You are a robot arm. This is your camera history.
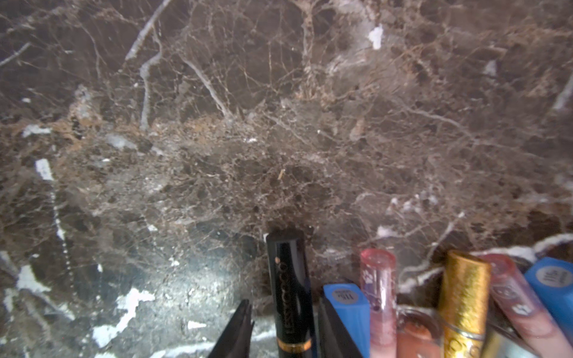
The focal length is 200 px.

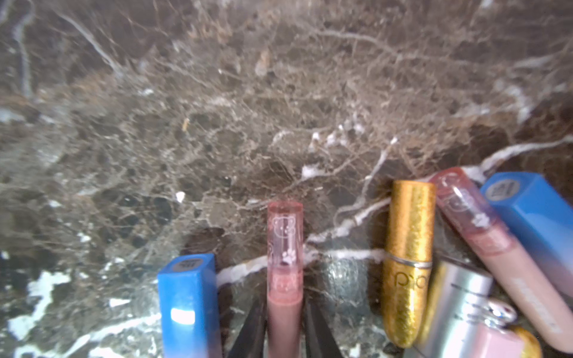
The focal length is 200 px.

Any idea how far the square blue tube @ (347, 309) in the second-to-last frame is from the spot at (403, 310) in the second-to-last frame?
4.7 centimeters

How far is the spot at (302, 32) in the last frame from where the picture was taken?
10.1 centimeters

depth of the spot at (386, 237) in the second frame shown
10.1 centimeters

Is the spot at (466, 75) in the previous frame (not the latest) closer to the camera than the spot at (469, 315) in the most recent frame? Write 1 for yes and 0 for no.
0

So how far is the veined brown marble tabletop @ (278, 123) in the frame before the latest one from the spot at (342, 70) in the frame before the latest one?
4.5 centimeters

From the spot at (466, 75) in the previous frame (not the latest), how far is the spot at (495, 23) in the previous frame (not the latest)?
3.2 centimeters

